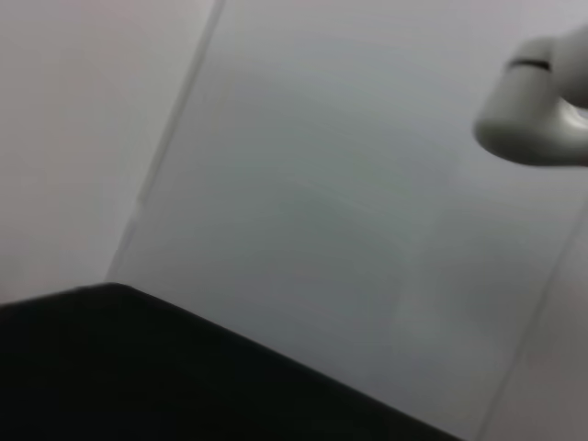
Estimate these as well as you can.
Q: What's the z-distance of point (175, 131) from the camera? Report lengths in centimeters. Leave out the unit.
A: 73.4
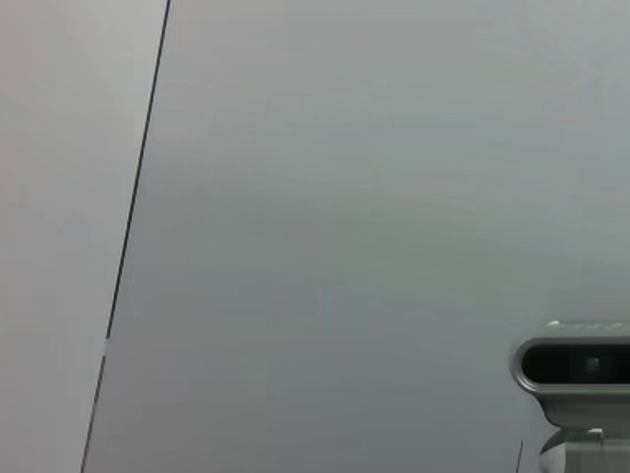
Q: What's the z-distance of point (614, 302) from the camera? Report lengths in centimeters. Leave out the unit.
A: 87.2
